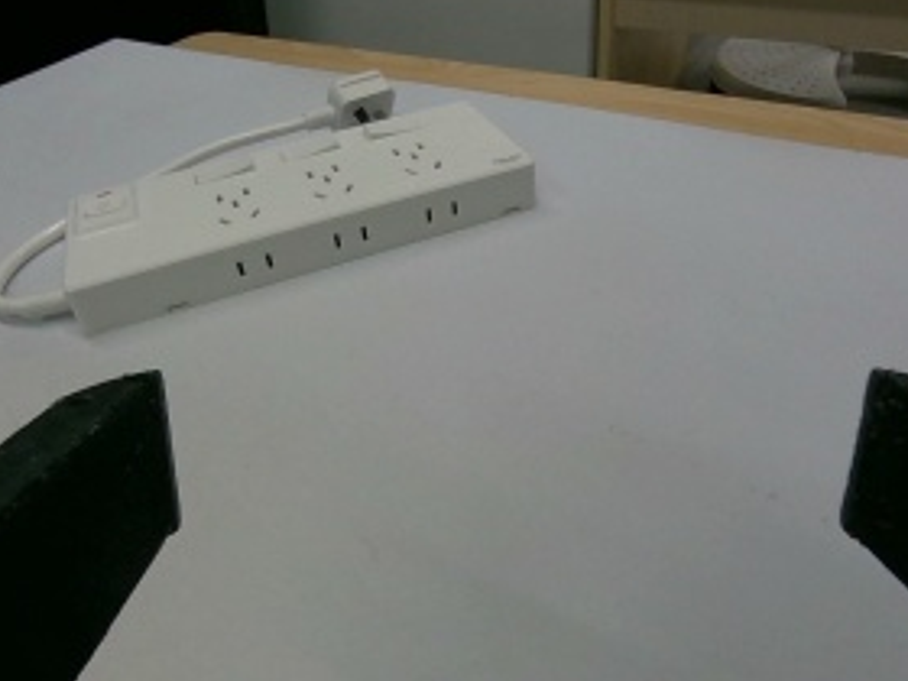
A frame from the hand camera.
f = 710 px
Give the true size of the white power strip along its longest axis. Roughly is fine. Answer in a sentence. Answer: It's 0.21 meters long.
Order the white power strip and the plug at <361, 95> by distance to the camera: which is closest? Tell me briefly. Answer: Going with the white power strip.
